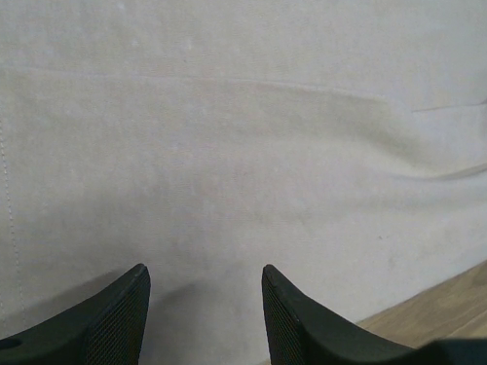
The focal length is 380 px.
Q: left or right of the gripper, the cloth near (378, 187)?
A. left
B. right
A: B
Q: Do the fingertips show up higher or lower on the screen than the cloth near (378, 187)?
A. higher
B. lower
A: B
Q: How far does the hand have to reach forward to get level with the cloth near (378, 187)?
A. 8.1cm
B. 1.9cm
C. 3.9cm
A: A
